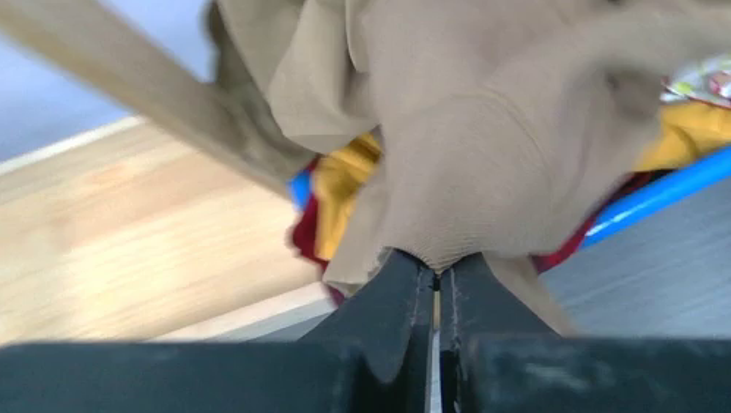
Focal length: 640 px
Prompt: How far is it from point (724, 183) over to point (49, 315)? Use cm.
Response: 64.5

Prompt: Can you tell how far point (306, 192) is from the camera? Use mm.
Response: 471

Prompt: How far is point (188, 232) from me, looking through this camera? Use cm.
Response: 64.8

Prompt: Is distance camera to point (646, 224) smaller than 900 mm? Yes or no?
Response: yes

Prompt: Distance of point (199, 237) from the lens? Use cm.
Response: 64.2

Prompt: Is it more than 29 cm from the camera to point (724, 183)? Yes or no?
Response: yes

